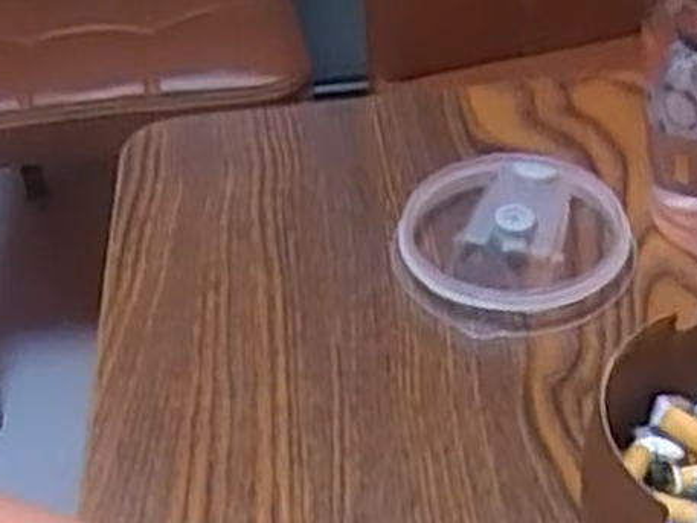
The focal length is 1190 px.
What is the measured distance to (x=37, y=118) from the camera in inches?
46.99

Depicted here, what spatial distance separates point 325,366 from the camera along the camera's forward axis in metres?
0.399

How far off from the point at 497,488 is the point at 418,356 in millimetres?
61

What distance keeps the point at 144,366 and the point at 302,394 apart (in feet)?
0.183

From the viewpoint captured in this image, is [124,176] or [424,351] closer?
[424,351]

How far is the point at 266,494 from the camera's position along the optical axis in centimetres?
36.1

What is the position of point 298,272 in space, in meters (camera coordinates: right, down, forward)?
(-0.018, 0.004, 0.434)

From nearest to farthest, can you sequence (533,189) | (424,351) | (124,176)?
(424,351), (533,189), (124,176)

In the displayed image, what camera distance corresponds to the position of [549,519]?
347 mm

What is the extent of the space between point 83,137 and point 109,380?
2.780ft

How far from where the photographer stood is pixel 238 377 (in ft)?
1.299

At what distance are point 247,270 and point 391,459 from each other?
0.102m

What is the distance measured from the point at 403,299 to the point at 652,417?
10.3 cm

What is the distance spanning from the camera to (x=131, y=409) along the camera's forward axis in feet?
1.274

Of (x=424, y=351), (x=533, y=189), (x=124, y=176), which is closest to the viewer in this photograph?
(x=424, y=351)

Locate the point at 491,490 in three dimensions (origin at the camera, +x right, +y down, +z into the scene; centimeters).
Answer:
(4.2, 6.7, 35.3)

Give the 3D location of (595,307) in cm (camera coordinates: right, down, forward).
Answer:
(8.4, 1.5, 40.3)

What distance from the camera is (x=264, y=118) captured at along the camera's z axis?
50.9 centimetres

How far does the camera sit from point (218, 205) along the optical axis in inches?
18.36

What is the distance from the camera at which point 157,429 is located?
0.380 meters

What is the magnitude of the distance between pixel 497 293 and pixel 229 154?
150 millimetres
